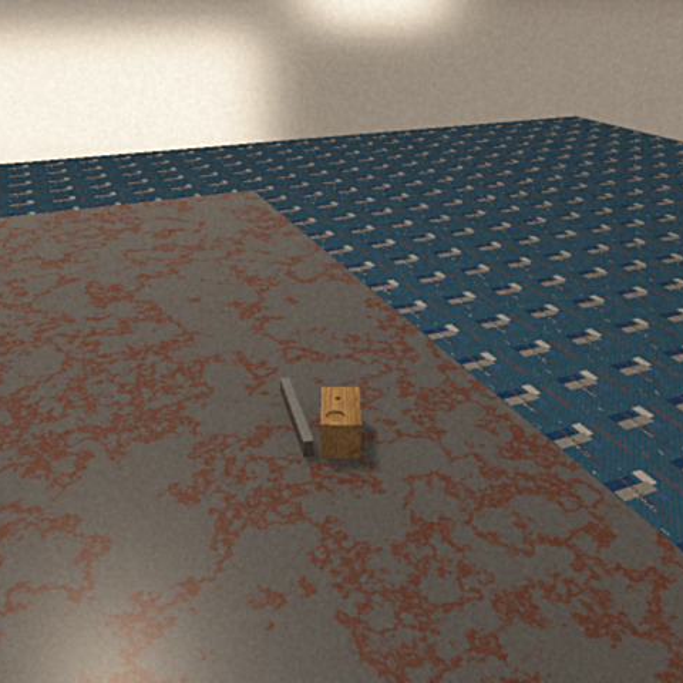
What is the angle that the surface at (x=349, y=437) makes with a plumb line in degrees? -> 0
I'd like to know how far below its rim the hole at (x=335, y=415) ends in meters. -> 0.004
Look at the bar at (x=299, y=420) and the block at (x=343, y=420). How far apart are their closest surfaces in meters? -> 0.008
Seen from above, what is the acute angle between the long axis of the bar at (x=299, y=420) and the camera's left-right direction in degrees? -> 75
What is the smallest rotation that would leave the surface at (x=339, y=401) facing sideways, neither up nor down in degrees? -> 90
